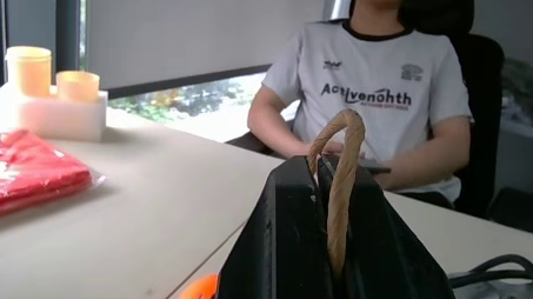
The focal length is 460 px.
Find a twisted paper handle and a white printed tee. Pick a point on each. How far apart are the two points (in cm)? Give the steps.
Twisted paper handle: pixel (348, 118), depth ≈ 7.5 cm
White printed tee: pixel (400, 81), depth ≈ 105.1 cm
Offset in the image plane ≈ 32.1 cm
Depth offset = 105.1 - 7.5 = 97.6 cm
Straight-line distance = √(offset in the image plane² + depth offset²) = √(32.1² + 97.6²) = 102.7 cm
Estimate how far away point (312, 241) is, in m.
0.07
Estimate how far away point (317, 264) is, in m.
0.06
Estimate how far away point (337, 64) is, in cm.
110.1
